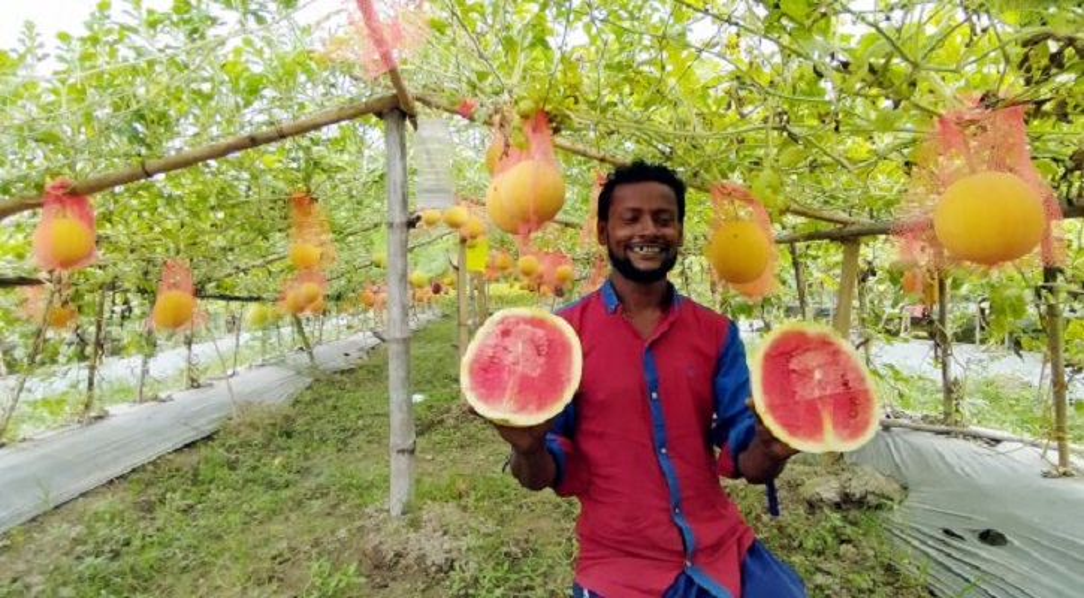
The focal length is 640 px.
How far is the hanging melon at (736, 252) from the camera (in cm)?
223.8
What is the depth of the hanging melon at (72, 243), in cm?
256.6
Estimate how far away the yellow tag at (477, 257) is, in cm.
519.5
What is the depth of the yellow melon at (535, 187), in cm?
189.4
